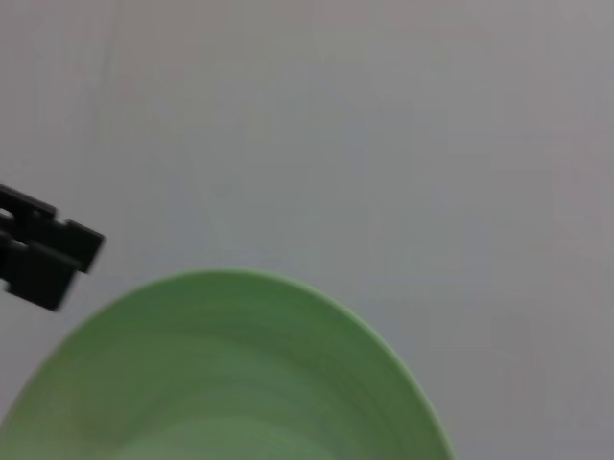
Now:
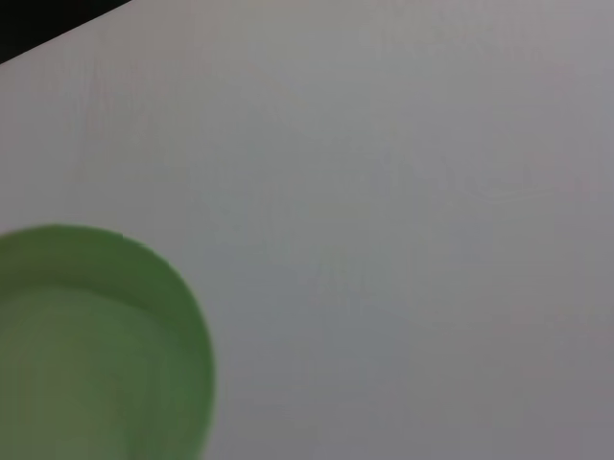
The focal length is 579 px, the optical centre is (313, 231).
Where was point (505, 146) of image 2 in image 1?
out of view
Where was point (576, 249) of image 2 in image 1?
out of view
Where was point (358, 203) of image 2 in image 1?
out of view
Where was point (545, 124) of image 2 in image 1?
out of view
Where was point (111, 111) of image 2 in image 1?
out of view
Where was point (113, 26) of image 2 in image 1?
out of view
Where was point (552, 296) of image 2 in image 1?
out of view
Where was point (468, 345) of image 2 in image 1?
out of view
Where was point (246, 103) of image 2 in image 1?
out of view
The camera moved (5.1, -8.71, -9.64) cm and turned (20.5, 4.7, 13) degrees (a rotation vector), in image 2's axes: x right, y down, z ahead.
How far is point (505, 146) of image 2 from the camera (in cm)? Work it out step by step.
Same point in image 1: out of view, so can't triangulate
Depth ≈ 55.8 cm
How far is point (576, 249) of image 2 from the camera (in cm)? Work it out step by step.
Same point in image 1: out of view, so can't triangulate
Depth ≈ 51.5 cm
